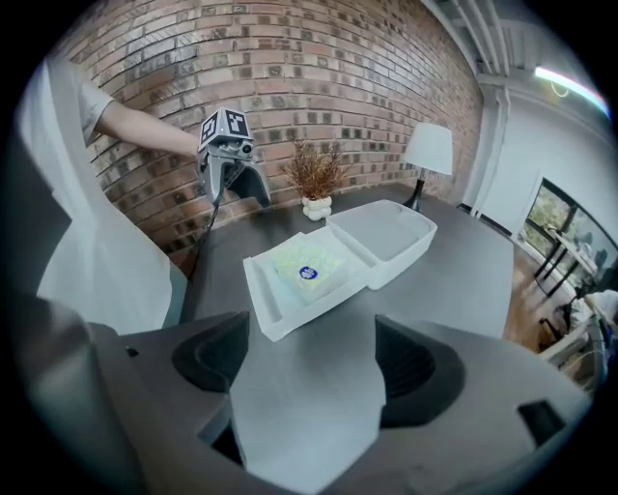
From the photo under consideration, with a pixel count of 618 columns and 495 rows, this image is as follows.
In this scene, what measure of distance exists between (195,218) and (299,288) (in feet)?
1.81

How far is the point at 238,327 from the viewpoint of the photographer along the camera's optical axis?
73mm

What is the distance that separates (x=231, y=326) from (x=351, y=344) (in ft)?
0.74

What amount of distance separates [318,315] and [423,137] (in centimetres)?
68.3

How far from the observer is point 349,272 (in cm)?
31.6

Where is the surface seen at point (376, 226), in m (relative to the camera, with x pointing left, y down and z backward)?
(-0.162, -0.045, -0.338)

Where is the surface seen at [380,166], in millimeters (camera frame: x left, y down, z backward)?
(-423, -470, -760)

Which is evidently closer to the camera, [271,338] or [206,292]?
[271,338]

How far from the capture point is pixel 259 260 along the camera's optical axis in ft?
1.06

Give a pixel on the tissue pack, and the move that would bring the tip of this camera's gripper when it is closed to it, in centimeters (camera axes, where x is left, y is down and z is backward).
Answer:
(311,266), offset (-0.9, -1.8, -13.1)

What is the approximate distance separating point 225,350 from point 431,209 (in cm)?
83.4

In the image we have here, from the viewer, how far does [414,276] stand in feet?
1.01

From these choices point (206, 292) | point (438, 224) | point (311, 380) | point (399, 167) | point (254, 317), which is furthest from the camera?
point (399, 167)

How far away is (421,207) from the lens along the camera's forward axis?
58.3 centimetres

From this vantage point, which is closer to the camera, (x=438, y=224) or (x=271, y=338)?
(x=271, y=338)

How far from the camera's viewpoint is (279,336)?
224mm

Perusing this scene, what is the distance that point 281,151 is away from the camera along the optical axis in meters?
0.50

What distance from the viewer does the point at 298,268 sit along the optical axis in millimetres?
237
